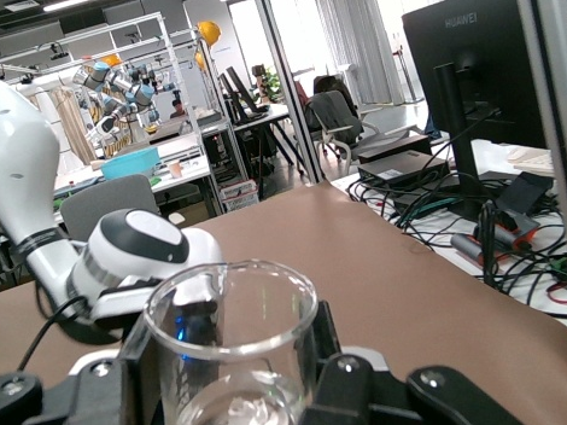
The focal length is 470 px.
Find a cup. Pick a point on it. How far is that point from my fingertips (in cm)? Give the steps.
Where the fingertips would meet: at (238, 321), depth: about 16.4 cm
Cup: at (231, 325), depth: about 16.5 cm
Forward = object depth - fingertip depth = 16.5 - 16.4 = 0.1 cm
Right of the fingertips: about -0.3 cm
Down from the fingertips: about 0.2 cm
Distance = sqrt(forward^2 + right^2 + down^2) = sqrt(0.1^2 + (-0.3)^2 + 0.2^2) = 0.4 cm
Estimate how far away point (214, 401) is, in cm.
13.0
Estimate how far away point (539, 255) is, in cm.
75.5
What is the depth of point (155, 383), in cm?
13.7
